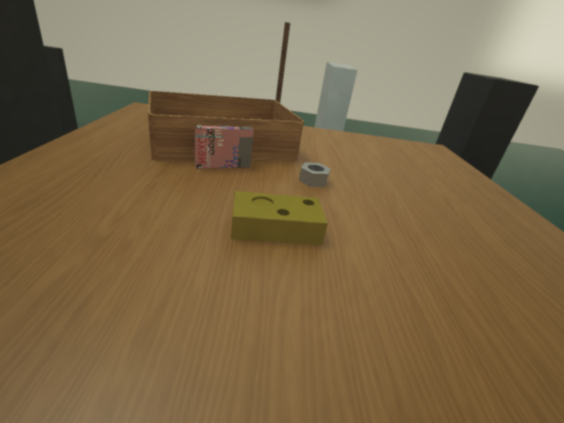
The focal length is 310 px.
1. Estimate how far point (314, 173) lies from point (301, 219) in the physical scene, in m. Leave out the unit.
0.138
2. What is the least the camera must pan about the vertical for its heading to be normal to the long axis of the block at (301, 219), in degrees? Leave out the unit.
4
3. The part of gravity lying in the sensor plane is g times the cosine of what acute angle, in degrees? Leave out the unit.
30
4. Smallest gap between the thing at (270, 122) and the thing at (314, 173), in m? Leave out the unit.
0.054
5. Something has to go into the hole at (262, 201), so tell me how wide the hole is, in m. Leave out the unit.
0.023
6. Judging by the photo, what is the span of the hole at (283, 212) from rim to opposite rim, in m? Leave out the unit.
0.013
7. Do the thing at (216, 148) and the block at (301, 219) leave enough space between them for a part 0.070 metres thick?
Yes.
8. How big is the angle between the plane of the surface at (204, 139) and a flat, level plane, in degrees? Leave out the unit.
90
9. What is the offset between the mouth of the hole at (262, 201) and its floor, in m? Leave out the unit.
0.004
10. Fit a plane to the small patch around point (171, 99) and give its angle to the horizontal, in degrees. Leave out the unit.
90
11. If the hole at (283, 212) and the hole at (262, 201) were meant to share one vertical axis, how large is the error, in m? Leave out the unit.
0.027
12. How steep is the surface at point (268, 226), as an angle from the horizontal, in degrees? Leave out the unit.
90
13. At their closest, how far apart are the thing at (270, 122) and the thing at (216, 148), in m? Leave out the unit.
0.016
